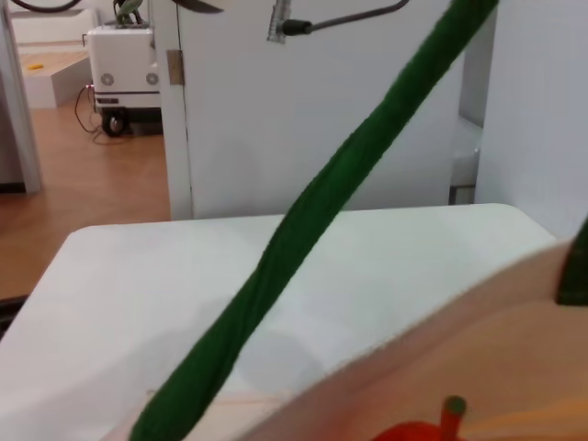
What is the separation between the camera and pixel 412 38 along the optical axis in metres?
0.73

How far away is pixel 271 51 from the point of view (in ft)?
2.34

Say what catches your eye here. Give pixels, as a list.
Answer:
- orange [415, 430]
